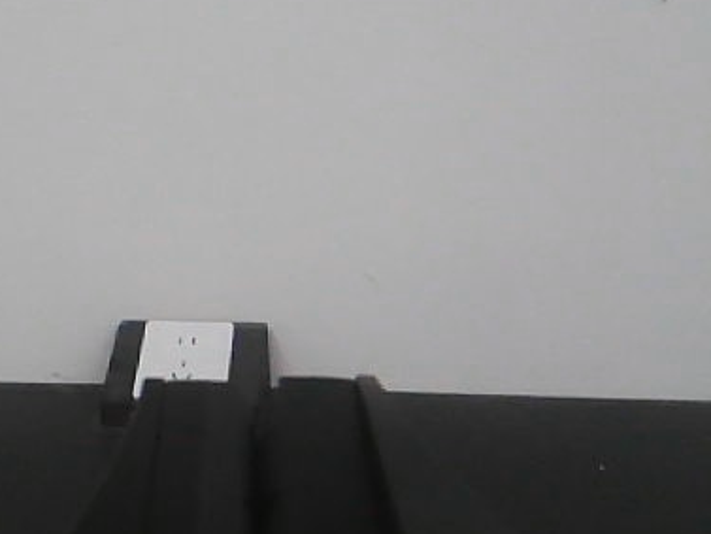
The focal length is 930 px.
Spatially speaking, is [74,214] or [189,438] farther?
[74,214]

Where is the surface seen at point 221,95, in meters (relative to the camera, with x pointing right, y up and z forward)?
(-0.121, 0.156, 0.827)

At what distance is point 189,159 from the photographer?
84.5cm

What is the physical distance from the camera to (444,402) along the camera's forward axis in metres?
0.888

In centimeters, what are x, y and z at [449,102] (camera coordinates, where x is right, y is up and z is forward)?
(8.3, 14.6, 82.8)

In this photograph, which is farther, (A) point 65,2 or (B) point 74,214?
(B) point 74,214

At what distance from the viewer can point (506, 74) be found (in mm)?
821

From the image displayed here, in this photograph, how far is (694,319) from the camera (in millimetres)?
884

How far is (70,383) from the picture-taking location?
908mm

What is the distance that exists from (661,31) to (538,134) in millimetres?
131

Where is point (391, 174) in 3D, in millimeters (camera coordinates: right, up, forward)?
(33, 84, 847)

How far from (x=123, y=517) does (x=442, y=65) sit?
2.499ft

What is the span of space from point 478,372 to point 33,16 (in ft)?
1.737

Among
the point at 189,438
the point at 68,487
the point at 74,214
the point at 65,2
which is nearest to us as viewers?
the point at 189,438

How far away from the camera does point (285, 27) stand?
80.9cm

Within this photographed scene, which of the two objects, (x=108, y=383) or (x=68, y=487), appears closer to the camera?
(x=68, y=487)

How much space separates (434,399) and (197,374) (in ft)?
0.740

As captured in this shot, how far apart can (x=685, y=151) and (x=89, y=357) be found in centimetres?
58.3

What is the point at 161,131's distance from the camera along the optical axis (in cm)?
83.7

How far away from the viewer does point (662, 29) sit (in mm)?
809

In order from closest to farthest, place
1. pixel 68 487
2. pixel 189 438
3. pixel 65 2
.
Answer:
pixel 189 438
pixel 68 487
pixel 65 2

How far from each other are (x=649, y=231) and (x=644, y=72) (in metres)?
0.141

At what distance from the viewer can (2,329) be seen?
898mm
